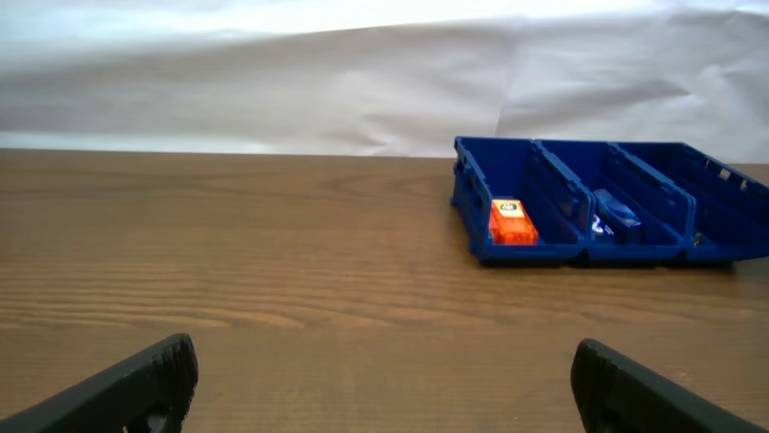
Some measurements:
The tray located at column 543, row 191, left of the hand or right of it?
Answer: Pretty sure it's right.
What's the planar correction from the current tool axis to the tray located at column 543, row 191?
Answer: It's 0.168m right and 0.097m down.
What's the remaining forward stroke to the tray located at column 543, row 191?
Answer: Approximately 0.348m.
